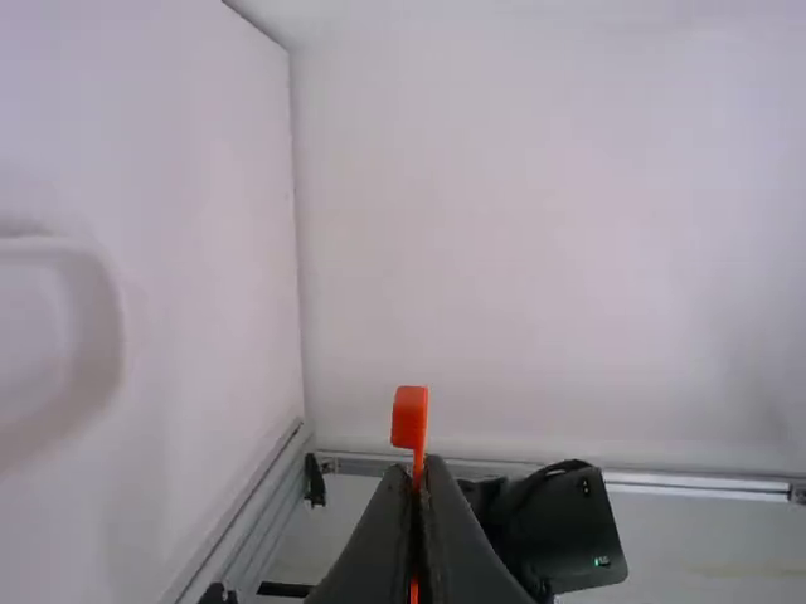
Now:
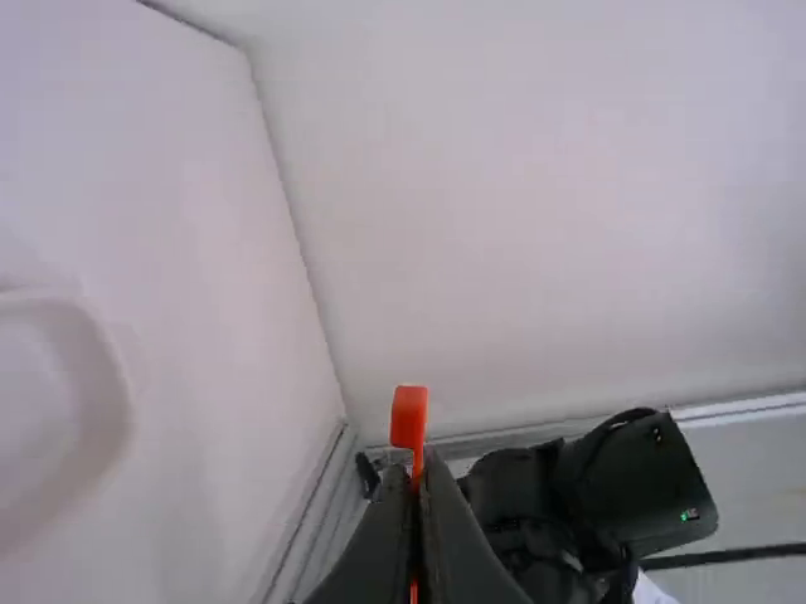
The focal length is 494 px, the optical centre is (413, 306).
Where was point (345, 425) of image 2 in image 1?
[301, 424]
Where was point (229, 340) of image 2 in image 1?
[216, 318]
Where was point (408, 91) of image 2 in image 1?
[431, 124]
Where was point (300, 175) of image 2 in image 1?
[312, 177]
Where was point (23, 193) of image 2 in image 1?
[72, 143]
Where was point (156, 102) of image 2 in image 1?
[202, 83]
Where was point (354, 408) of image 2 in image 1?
[313, 408]
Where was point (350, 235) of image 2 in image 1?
[347, 244]
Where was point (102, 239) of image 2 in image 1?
[128, 200]
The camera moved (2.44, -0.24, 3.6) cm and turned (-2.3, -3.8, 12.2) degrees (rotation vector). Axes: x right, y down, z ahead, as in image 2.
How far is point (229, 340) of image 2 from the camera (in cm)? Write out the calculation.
Same point in image 1: (216, 318)
Lens distortion: small
Corrected for the turn = (216, 318) rotated by (2.3, 3.8, -12.2) degrees = (258, 335)
Parallax in x = 258 - 229 = 29 px
Pixels from centre = 258 - 413 = -155 px
Depth = (focal length * move right - pixels from centre * move ahead) / parallax = (494 * 2.44 - (-155) * 3.6) / 29 = (1205.36 - (-558)) / 29 = 1763.36 / 29 = 60.8 cm
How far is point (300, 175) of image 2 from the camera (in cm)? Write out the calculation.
Same point in image 1: (312, 177)
Lens distortion: small
Corrected for the turn = (312, 177) rotated by (2.3, 3.8, -12.2) degrees = (318, 178)
Parallax in x = 318 - 300 = 18 px
Pixels from centre = 318 - 413 = -95 px
Depth = (focal length * move right - pixels from centre * move ahead) / parallax = (494 * 2.44 - (-95) * 3.6) / 18 = (1205.36 - (-342)) / 18 = 1547.36 / 18 = 86.0 cm
